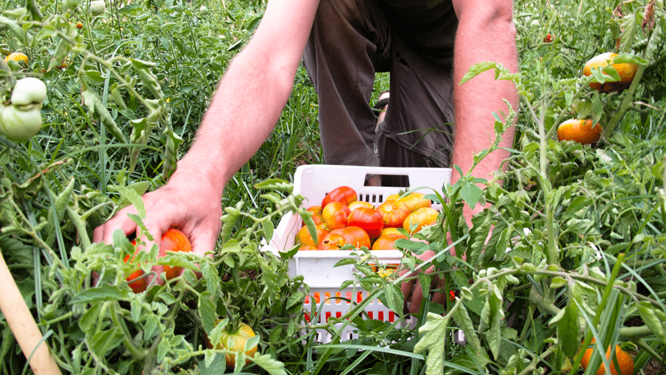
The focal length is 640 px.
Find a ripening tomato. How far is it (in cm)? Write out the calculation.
Position in the image: (345, 239)
Endpoints: (319, 243), (369, 236)
Size in the image = sqrt((369 - 319)^2 + (243 - 236)^2) = 50 px
Real size: about 8.8 cm
Depth = focal length * real size / size in the image = 640 * 8.8 / 50 = 112.6 cm
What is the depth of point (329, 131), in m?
1.69
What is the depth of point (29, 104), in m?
0.59
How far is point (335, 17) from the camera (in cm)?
159.4
